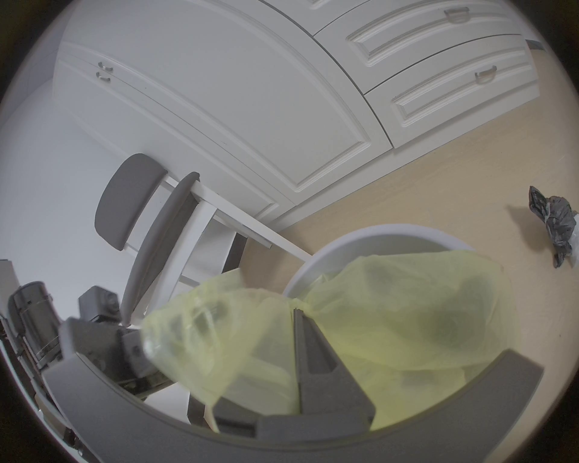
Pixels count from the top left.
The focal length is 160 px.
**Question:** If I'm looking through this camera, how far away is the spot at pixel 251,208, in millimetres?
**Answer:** Looks like 677 mm.

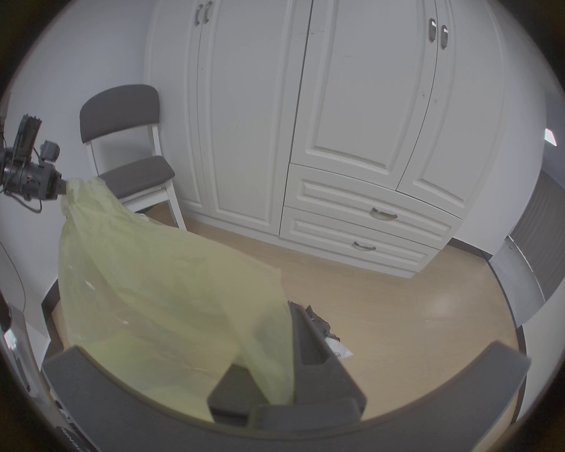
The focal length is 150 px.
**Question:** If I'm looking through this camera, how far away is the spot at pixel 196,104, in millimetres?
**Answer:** Looks like 449 mm.

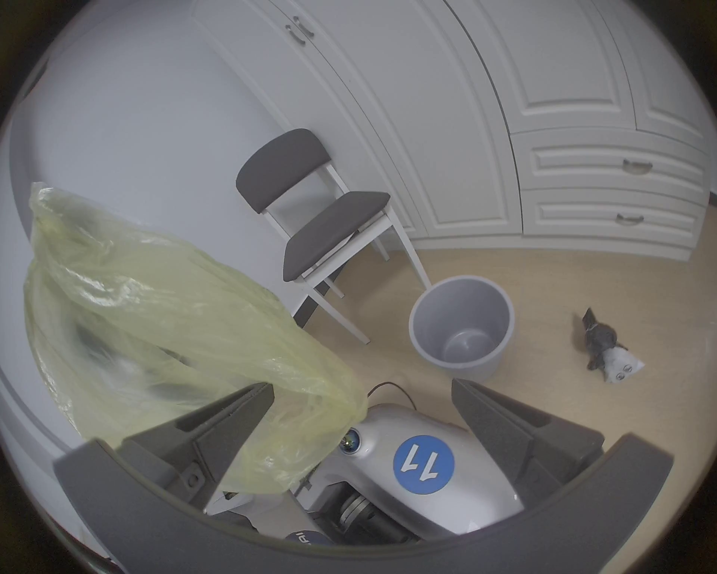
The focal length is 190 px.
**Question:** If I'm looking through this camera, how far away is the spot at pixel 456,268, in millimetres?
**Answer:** Looks like 767 mm.

